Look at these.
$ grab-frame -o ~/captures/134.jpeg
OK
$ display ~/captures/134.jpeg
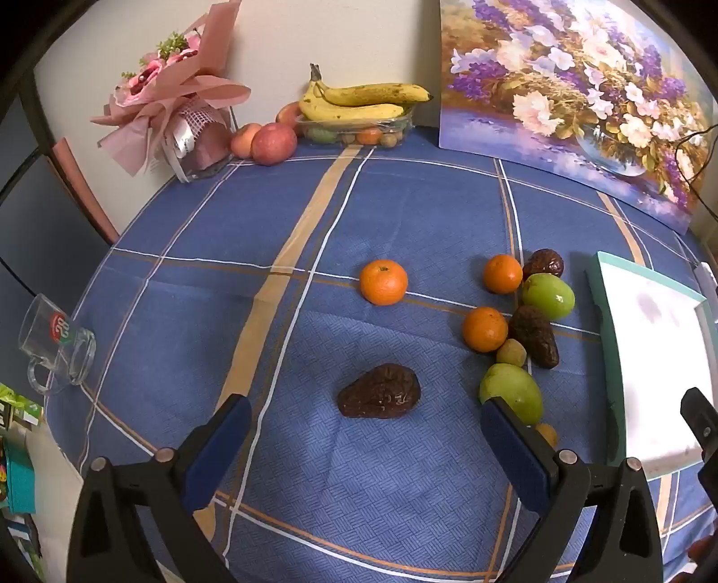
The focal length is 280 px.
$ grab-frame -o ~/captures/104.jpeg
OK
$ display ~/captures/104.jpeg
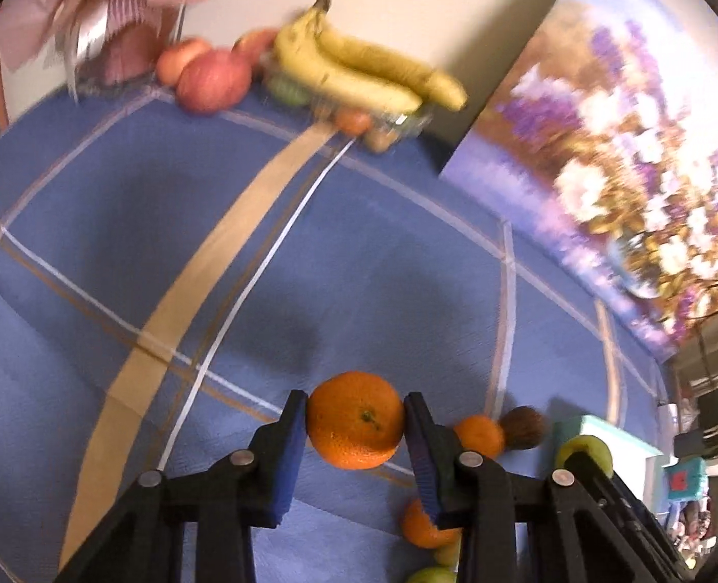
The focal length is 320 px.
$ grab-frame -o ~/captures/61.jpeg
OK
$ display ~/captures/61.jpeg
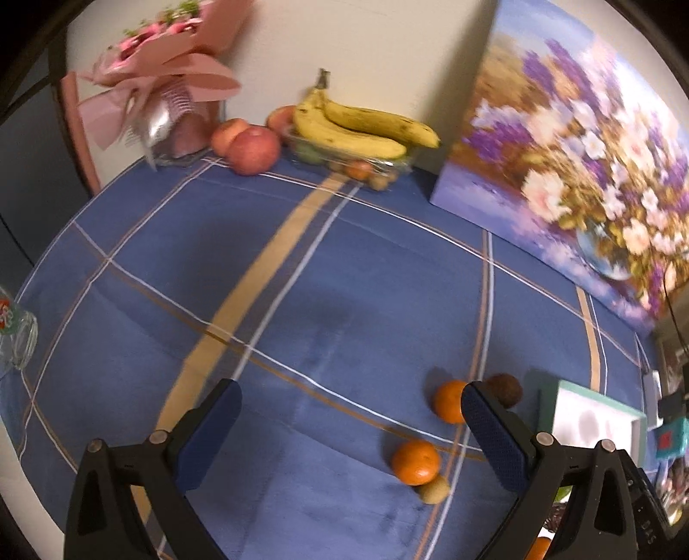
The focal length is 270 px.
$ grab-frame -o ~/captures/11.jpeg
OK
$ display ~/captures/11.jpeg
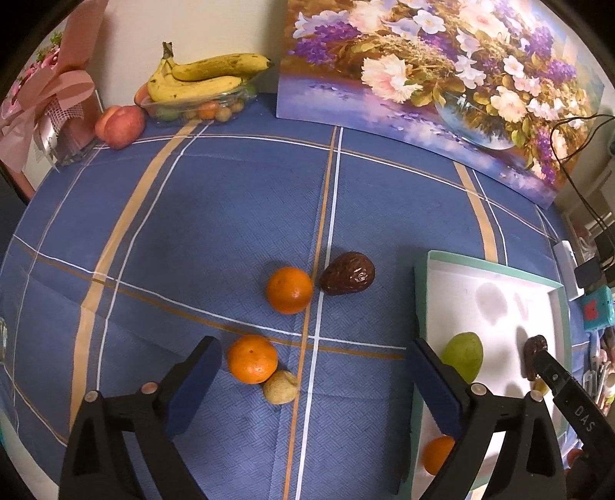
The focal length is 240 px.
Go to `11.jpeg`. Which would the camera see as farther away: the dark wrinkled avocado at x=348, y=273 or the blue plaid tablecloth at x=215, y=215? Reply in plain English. That would be the blue plaid tablecloth.
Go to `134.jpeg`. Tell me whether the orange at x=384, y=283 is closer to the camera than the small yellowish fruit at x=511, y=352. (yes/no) no
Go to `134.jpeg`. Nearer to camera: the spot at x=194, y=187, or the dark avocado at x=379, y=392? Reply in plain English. The dark avocado at x=379, y=392.
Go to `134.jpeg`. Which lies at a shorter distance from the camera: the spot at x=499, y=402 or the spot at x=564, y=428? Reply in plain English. That's the spot at x=499, y=402.
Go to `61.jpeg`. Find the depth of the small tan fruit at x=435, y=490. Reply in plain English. Depth: 14.7 cm.
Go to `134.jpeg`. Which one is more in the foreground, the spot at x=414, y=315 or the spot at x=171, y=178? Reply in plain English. The spot at x=414, y=315 is nearer the lens.
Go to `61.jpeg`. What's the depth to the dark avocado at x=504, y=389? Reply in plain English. It's about 18.9 cm away.
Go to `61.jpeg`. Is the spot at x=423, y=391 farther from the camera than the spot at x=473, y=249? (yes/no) no
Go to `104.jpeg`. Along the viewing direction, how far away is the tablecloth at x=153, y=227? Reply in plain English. Somewhere near 18.0 cm.
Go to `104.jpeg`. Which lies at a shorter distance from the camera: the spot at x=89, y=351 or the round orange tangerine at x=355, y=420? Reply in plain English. The round orange tangerine at x=355, y=420, I think.
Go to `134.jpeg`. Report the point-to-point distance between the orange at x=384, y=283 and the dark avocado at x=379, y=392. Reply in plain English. Just about 8.3 cm.
